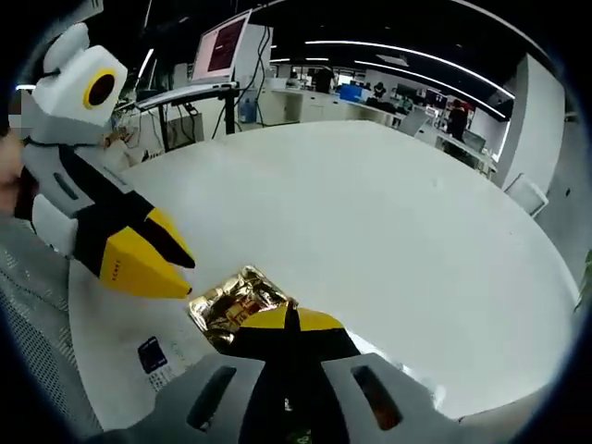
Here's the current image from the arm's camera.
Ranking the gold packet located at column 227, row 301 and the table located at column 388, row 213 by depth, the farther comes out as the table.
From the look of it, the white printed card located at column 153, row 356 is 8.2 cm from the camera.
In this image, the depth of the point at column 278, row 137 is roughly 44.3 cm.
From the viewpoint of this photo, the point at column 141, row 178 is 26.0 cm away.
From the lens, the point at column 402, row 173 is about 35.2 cm away.
From the look of it, the point at column 182, row 221 is 18.8 cm from the camera.
